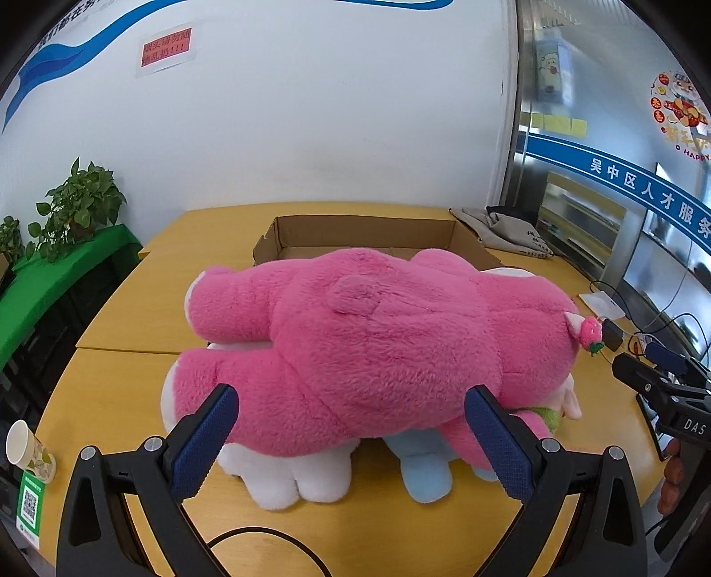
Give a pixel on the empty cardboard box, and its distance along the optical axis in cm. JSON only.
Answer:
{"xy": [369, 235], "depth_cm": 61.6}

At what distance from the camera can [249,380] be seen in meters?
0.163

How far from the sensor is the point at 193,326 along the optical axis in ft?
0.696

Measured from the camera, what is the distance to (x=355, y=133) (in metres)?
0.878

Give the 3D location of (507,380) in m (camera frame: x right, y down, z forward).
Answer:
(0.118, 0.057, 0.179)

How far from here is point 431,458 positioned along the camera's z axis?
208 millimetres

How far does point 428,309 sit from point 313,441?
0.110 metres

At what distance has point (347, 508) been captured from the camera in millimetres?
214

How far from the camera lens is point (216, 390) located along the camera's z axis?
0.326 ft

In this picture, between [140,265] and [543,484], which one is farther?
[140,265]

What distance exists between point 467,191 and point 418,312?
1.141 m

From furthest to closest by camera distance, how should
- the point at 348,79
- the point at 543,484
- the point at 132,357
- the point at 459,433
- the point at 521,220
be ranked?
the point at 521,220
the point at 348,79
the point at 132,357
the point at 459,433
the point at 543,484

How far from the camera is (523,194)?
3.325ft

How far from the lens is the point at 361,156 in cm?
93.5

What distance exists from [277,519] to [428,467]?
15.4 cm

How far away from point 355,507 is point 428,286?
0.220 metres

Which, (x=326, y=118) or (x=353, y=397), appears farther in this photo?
(x=326, y=118)

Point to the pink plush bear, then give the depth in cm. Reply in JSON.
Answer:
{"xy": [378, 351], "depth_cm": 14.2}

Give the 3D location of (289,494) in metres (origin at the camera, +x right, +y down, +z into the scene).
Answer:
(-0.057, 0.175, 0.205)
